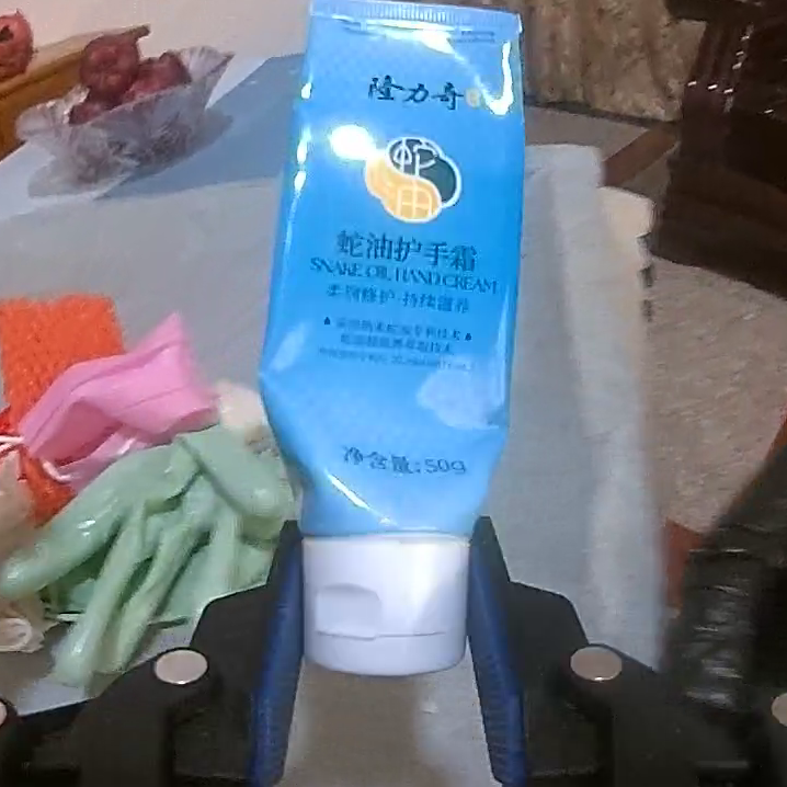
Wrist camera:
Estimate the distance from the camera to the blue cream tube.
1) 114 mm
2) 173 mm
1)
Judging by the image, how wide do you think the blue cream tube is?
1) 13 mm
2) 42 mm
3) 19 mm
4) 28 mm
2)
